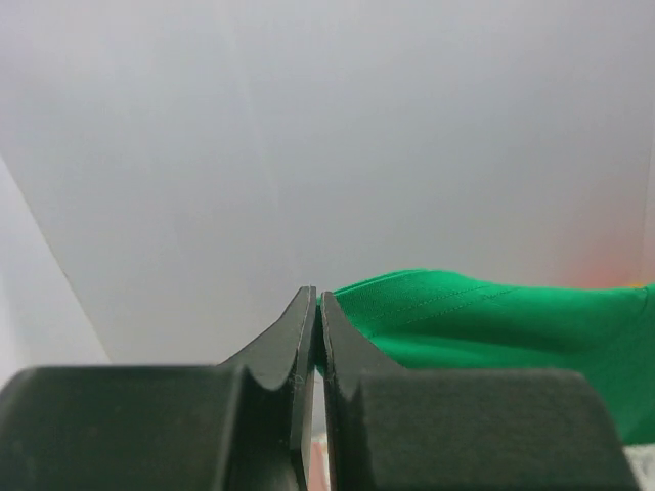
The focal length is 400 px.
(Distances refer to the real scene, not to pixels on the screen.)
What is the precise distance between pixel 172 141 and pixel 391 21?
41.5 cm

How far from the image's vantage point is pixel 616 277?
97.5cm

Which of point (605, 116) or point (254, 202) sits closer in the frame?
point (254, 202)

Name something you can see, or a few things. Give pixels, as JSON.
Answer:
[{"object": "green t-shirt", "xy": [491, 322]}]

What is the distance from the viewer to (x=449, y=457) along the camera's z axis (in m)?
0.029

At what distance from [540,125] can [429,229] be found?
0.301 metres

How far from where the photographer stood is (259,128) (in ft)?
2.233

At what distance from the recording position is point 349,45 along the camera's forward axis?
2.181ft

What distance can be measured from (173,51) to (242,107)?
129 mm

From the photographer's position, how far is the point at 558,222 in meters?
0.881

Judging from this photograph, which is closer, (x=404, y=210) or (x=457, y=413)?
(x=457, y=413)

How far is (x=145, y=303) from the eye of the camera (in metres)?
0.733

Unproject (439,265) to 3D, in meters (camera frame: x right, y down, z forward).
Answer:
(0.255, 0.034, 0.852)

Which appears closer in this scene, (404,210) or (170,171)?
(170,171)

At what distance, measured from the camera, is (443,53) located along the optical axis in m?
0.702

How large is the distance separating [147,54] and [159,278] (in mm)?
371

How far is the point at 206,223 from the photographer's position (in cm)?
71.4

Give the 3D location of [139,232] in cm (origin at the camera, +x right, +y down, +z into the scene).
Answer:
(-31.1, -2.9, 69.1)
